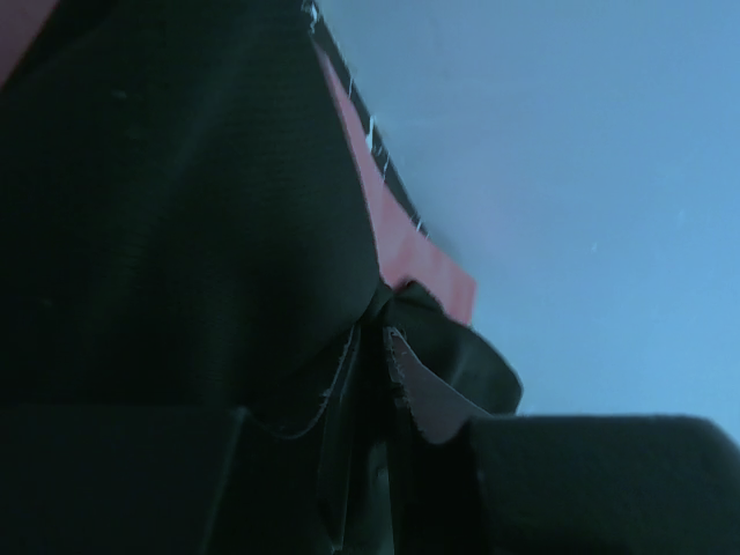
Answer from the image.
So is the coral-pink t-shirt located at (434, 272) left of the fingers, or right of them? Horizontally, the coral-pink t-shirt located at (434, 272) is offset from the gripper to the right.
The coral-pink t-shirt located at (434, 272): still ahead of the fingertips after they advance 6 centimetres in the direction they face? no
